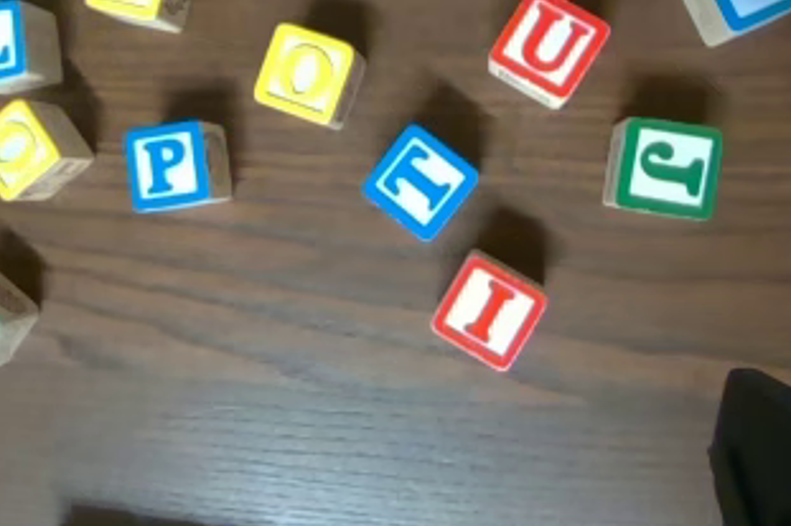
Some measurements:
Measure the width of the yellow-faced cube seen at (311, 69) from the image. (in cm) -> 3.4
